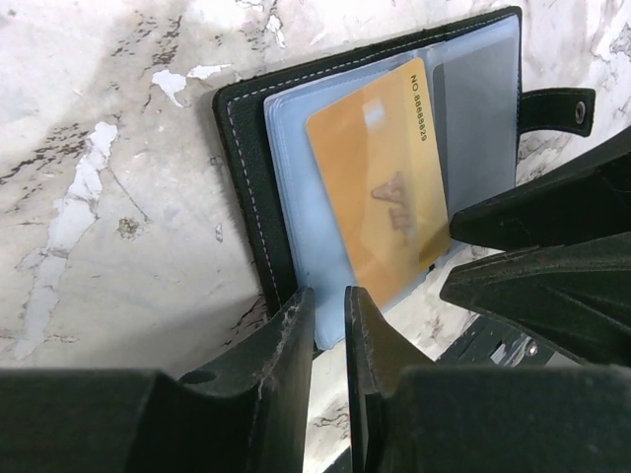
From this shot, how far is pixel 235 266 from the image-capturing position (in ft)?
0.449

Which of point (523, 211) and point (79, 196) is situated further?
point (523, 211)

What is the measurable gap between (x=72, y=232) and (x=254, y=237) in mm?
48

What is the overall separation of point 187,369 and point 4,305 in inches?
2.07

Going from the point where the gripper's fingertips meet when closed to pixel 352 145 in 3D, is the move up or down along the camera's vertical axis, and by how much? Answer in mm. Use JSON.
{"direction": "up", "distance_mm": 50}

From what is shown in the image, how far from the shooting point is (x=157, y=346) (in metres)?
0.128

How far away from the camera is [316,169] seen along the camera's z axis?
0.441ft

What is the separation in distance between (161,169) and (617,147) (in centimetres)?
15.5

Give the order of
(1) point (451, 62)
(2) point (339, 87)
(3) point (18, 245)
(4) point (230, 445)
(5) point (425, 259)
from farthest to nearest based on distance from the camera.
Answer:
(5) point (425, 259) → (1) point (451, 62) → (2) point (339, 87) → (3) point (18, 245) → (4) point (230, 445)

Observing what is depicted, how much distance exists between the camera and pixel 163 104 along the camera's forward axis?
0.111 m

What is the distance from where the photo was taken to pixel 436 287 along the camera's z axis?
21.2 cm

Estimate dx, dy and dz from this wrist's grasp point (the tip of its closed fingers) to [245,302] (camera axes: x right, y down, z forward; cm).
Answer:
(-2.9, 0.1, -0.6)

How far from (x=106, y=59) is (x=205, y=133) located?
0.028 metres

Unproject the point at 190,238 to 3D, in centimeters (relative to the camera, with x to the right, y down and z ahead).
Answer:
(-3.5, 0.1, 12.5)

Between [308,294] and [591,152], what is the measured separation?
12.1 centimetres

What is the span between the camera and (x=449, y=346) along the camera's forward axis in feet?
0.781

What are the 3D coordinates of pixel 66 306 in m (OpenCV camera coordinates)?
(-0.061, 0.017, 0.110)

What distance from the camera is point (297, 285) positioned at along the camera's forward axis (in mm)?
147

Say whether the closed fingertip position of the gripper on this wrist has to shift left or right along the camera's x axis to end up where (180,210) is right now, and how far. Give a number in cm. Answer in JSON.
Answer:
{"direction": "left", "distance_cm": 4.3}

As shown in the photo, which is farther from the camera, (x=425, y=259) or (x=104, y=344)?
(x=425, y=259)

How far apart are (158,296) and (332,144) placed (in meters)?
0.068

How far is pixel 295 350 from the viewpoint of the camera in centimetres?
9.3

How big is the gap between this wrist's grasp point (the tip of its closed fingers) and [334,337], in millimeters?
23

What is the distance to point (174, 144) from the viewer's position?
116 millimetres

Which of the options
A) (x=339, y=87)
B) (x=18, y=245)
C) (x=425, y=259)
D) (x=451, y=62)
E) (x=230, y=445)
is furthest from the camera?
(x=425, y=259)

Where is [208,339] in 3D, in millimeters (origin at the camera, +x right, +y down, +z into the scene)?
(-34, 33, 138)

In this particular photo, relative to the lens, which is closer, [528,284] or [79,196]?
[79,196]
